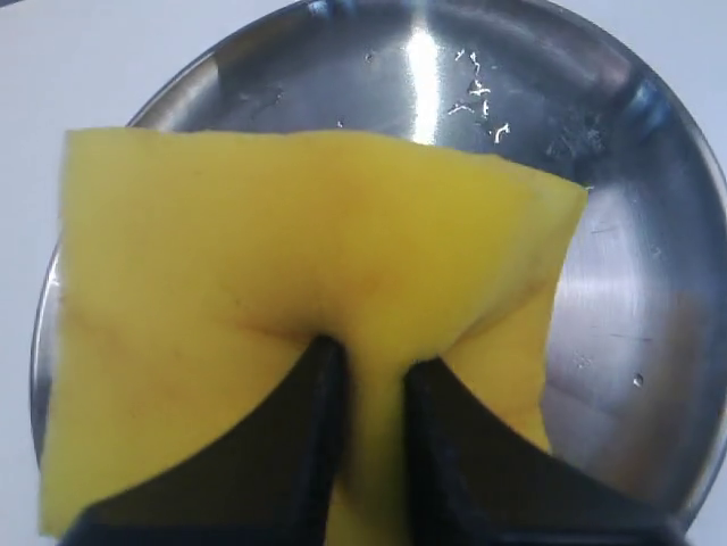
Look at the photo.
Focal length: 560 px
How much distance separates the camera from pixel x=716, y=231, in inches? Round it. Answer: 7
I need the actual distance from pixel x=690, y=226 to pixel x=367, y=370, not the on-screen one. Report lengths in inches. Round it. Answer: 5
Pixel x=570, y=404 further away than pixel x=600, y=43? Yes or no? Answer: No.
